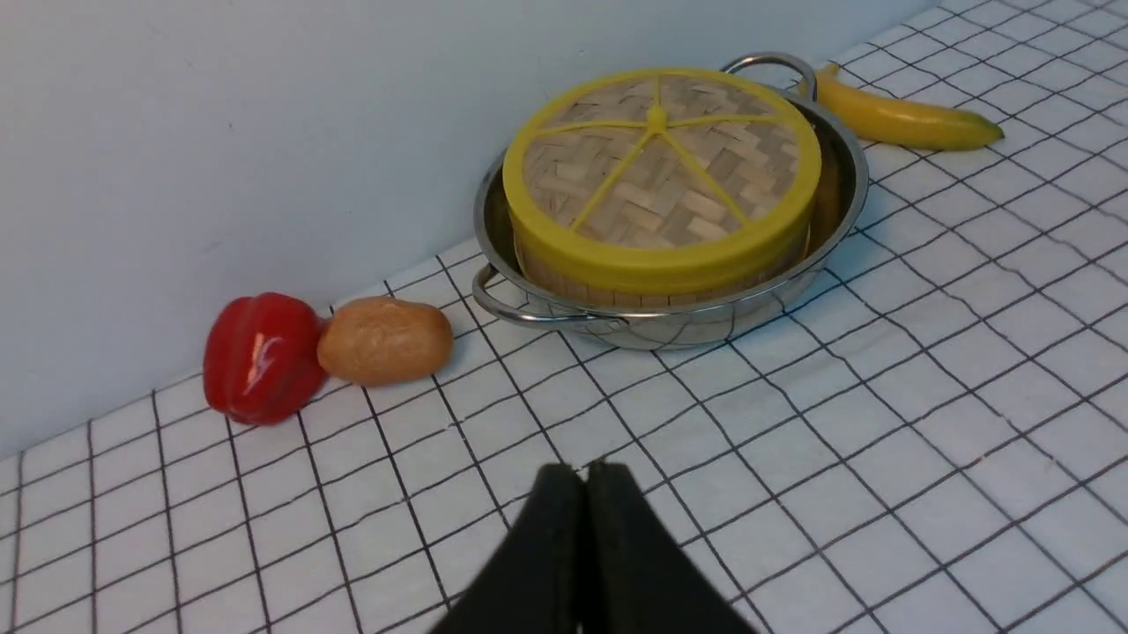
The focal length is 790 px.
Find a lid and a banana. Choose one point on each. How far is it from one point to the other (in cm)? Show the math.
Lid: at (664, 164), depth ~ 52.2 cm
Banana: at (886, 120), depth ~ 65.0 cm
Difference in the image plane ~ 20.6 cm
Depth difference = 65.0 - 52.2 = 12.8 cm
Distance = sqrt(difference in the image plane**2 + depth difference**2) = sqrt(20.6**2 + 12.8**2) = 24.3 cm
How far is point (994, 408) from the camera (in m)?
0.47
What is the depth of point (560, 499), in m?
0.10
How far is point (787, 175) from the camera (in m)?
0.51
